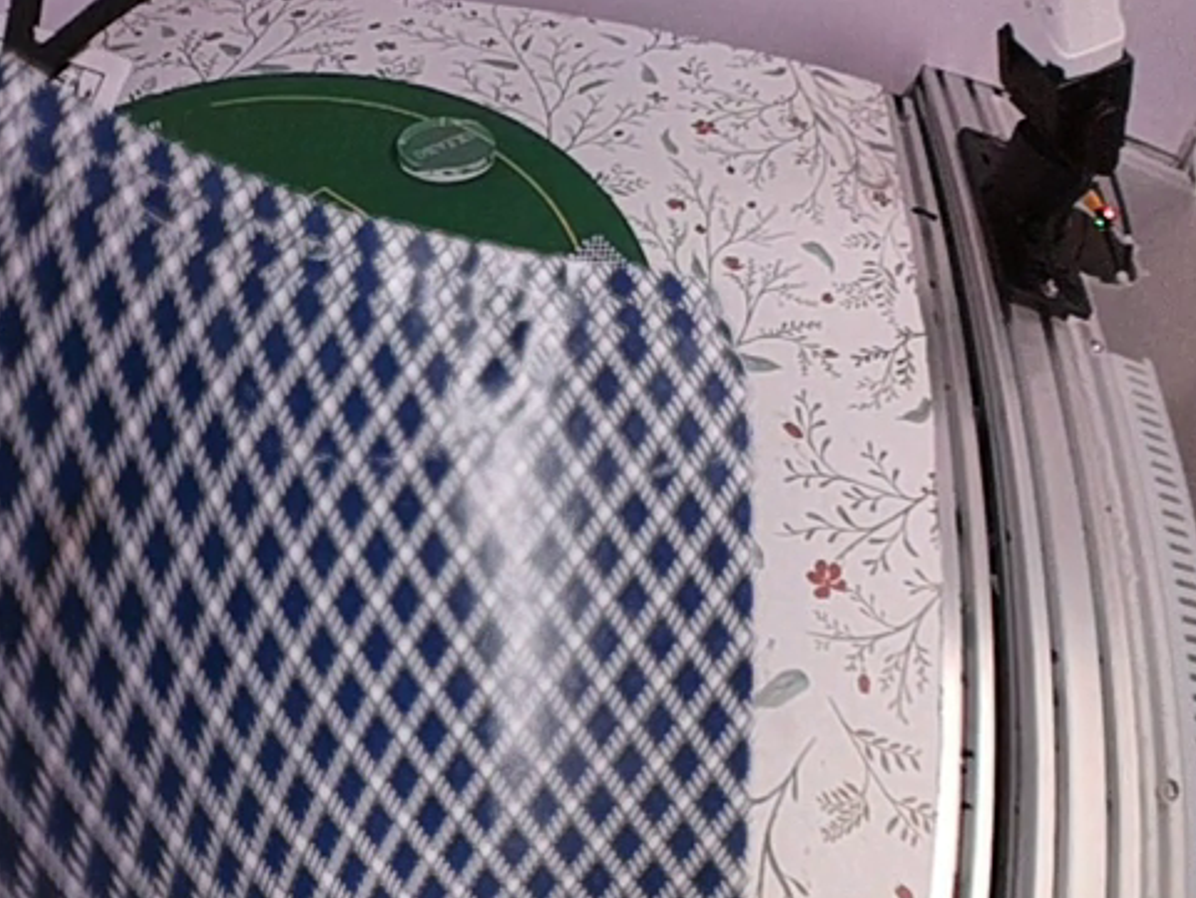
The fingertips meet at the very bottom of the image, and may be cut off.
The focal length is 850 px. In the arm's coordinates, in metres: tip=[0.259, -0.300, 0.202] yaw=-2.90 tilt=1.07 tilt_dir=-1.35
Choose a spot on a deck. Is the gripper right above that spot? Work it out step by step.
Deck: pixel (339, 625)
Going straight down, the gripper lands at: (508, 893)
Error right in the picture ≈ -0.013 m
Error up in the picture ≈ 0.010 m
Picture right, in the arm's axes = (cos(yaw), sin(yaw)) = (cos(-2.90), sin(-2.90)) = (-0.971, -0.239)
Picture up, in the arm's axes = (-sin(yaw), cos(yaw)) = (0.239, -0.971)
Move = error right · picture right + error up · picture up = -0.013 · (-0.971, -0.239) + 0.010 · (0.239, -0.971) = (0.015, -0.007) m
Goal = tip + move = (0.259, -0.300) + (0.015, -0.007) = (0.274, -0.307) m
Length of the move = √(0.015² + (-0.007)²) = 0.017 m
Lined up (within 0.02 m)? 0.017 < 0.02, so yes
